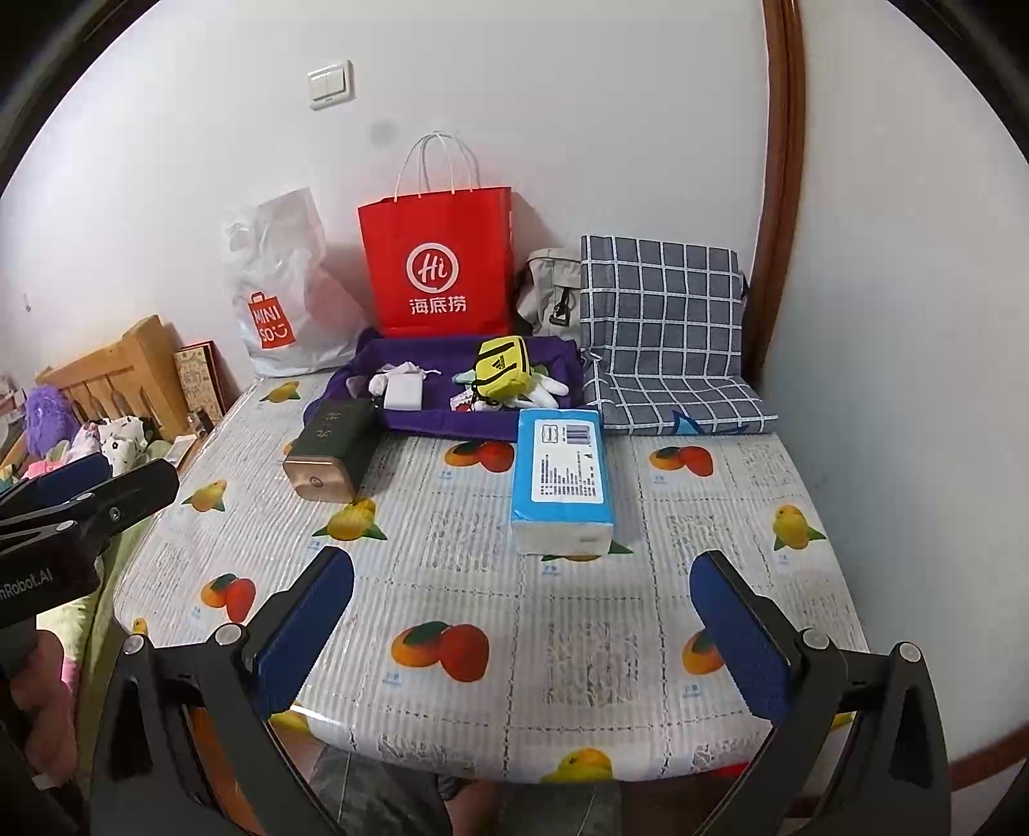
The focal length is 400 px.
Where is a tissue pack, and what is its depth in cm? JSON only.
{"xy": [561, 480], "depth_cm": 36.4}
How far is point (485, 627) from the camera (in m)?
0.314
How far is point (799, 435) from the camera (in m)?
0.593
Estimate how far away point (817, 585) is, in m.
0.310
